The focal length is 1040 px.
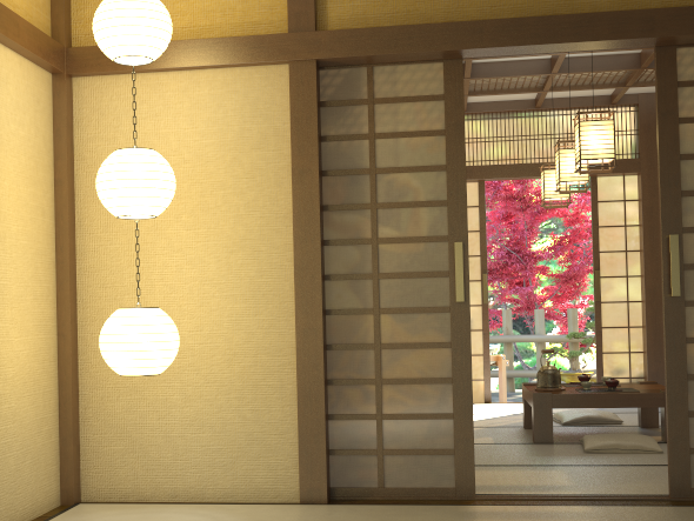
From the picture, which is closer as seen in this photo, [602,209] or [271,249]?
[271,249]

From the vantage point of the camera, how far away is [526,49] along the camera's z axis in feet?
17.2

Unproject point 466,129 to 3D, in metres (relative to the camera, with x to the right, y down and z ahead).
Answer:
(1.19, -1.31, 10.60)

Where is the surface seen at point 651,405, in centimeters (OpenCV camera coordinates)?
(207, 99, 725)

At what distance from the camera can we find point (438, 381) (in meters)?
5.32

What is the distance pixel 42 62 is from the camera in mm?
5111

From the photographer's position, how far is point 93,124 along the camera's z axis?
17.8 feet

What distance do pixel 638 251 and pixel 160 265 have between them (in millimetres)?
6412

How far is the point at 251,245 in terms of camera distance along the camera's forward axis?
5.32 meters

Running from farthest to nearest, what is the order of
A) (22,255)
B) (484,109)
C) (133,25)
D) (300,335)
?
(484,109), (300,335), (22,255), (133,25)

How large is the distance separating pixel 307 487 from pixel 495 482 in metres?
1.13

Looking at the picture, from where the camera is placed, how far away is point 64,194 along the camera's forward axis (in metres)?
5.32

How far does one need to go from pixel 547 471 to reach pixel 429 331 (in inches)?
53.0

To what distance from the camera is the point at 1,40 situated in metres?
4.67

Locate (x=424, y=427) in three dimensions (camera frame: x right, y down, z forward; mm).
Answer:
(390, 850, 5324)

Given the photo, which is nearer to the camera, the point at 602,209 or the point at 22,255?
the point at 22,255

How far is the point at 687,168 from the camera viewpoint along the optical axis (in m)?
5.27

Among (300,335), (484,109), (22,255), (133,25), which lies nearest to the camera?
(133,25)

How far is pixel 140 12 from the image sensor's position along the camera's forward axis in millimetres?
4565

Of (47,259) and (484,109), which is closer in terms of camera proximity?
(47,259)

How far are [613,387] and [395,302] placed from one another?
109 inches

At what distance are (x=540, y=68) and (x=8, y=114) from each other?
5338 millimetres

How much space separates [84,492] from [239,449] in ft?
2.82
